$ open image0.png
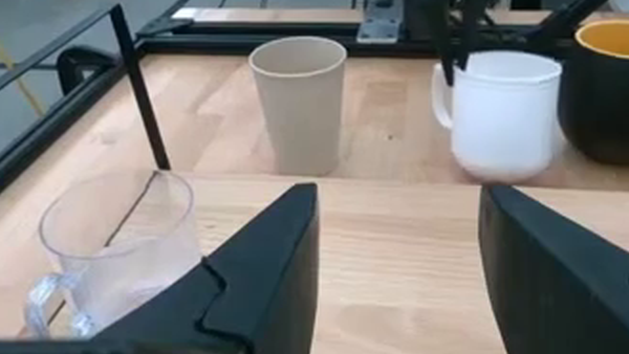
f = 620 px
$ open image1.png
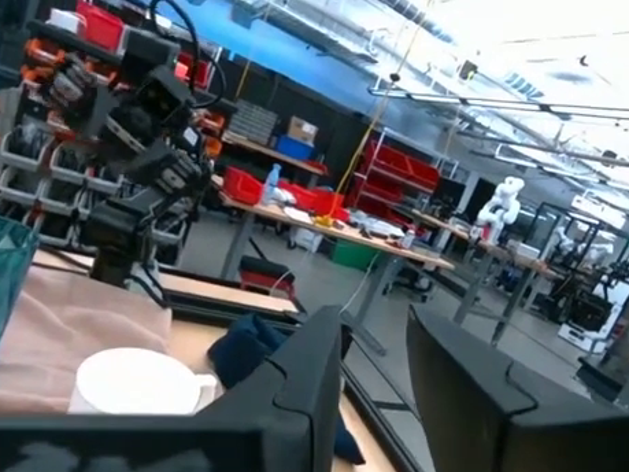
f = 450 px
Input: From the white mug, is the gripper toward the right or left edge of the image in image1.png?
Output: Right
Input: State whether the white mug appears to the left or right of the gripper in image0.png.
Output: Right
